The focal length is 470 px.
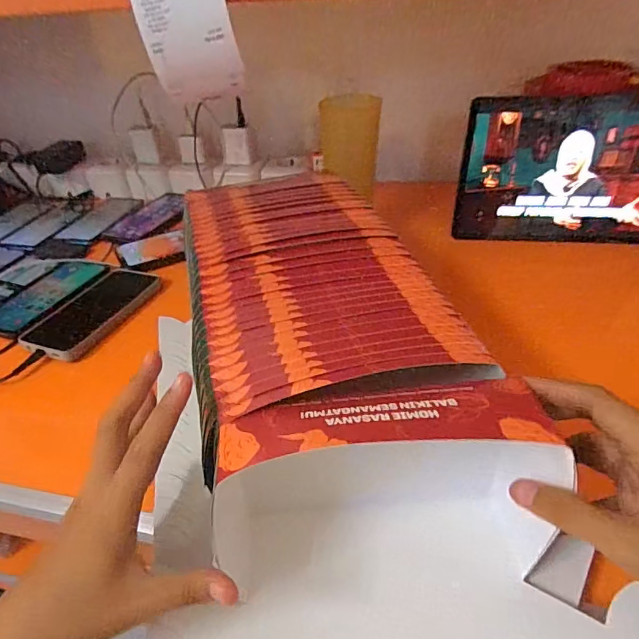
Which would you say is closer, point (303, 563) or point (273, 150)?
point (303, 563)

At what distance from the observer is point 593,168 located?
0.614 metres

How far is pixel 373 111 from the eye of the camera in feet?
1.986

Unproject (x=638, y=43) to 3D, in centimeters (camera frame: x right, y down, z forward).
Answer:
(43.4, -37.2, 74.6)

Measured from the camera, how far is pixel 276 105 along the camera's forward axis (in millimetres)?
841

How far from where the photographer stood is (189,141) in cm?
79.0

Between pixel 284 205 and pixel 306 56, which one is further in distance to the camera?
pixel 306 56

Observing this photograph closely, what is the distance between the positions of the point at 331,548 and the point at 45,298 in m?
0.470

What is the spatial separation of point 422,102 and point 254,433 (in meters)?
0.760

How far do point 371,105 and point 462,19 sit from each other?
28.5 cm

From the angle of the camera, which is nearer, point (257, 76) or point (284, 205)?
point (284, 205)

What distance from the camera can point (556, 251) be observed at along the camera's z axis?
767 mm

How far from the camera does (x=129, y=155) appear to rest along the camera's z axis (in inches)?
32.59

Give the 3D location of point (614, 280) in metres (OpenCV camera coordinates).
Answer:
(0.421, -0.049, 0.729)

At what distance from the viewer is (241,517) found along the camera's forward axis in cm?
31.4

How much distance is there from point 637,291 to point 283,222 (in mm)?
552

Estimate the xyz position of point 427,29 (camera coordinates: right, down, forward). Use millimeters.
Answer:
(155, -423, 785)

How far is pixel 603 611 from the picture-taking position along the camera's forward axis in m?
0.259

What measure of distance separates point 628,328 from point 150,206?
29.59 inches

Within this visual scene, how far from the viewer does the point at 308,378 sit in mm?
264

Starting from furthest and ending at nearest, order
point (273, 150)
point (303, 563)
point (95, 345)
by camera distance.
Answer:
point (273, 150)
point (95, 345)
point (303, 563)

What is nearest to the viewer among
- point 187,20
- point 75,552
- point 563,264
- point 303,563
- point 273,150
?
point 75,552

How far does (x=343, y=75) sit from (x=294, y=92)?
0.082 meters
